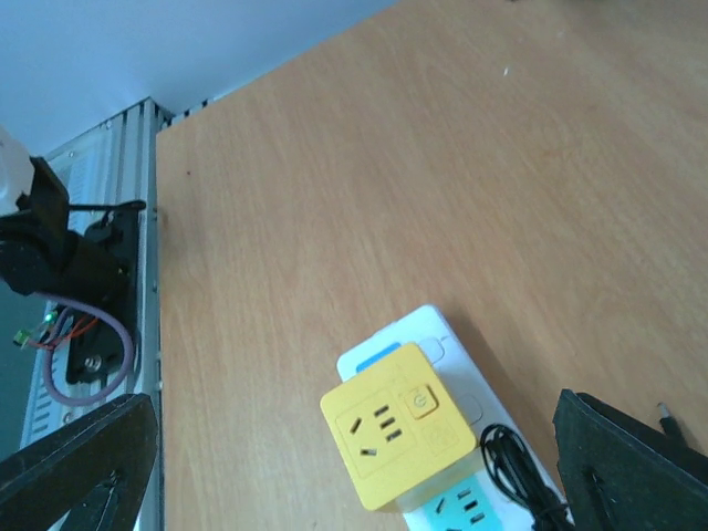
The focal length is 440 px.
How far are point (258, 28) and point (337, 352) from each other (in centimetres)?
47.6

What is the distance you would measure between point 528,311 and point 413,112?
22.9 cm

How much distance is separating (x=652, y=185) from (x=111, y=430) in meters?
0.350

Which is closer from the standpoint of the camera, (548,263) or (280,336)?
(548,263)

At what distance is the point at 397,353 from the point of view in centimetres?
21.8

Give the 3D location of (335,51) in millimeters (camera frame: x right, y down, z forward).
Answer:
(-18, -253, 520)

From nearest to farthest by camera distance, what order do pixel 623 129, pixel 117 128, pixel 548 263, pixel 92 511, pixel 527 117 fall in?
1. pixel 92 511
2. pixel 548 263
3. pixel 623 129
4. pixel 527 117
5. pixel 117 128

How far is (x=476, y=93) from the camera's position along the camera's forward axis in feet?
1.328

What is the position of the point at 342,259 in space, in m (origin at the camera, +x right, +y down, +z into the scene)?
(-0.007, -0.003, 0.369)

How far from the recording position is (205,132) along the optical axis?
1.764 ft

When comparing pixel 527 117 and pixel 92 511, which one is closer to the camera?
pixel 92 511

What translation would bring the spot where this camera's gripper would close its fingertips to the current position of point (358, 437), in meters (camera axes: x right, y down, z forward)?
(0.003, 0.049, 0.109)

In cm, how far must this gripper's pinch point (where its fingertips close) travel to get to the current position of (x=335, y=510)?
22.0

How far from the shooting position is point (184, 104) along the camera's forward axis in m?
0.647

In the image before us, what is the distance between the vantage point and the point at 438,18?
48.0cm

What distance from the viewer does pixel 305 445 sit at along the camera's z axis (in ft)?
0.997

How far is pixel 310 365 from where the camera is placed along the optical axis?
33.2 centimetres

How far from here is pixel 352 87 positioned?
474mm

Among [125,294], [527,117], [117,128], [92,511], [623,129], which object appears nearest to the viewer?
[92,511]

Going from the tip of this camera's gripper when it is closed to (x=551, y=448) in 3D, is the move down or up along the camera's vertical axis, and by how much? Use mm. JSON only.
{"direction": "down", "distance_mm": 74}

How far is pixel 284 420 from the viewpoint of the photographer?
0.318 meters

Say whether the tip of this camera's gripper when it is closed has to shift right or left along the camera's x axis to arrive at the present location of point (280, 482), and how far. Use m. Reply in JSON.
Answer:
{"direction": "left", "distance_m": 0.049}

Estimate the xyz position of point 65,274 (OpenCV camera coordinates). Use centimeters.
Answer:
(-25.1, 1.1, 38.0)

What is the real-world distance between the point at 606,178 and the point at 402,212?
0.155 metres

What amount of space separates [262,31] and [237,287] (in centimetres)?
38.9

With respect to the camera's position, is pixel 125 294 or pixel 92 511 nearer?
pixel 92 511

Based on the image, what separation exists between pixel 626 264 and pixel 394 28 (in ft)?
1.220
